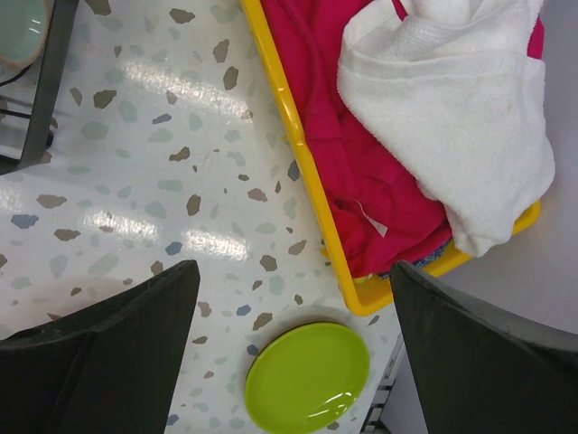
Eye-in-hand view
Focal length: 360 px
1. To back away from the pale green bowl at pixel x=24, y=18, should the gripper move toward the left or right side of the image?
Right
2. Would tapping the pale green bowl at pixel x=24, y=18 from the left move it closer to the middle of the image?
Yes
